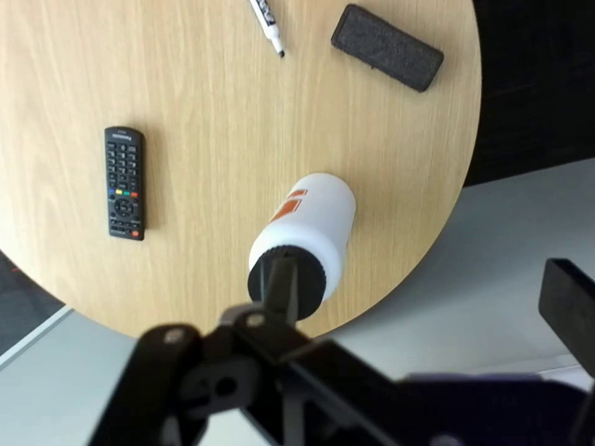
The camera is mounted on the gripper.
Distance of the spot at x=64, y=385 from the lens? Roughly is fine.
888 mm

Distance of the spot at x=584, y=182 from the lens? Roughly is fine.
1068 mm

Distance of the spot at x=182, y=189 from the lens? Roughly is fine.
652 mm

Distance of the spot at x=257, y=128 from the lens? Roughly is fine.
602 mm

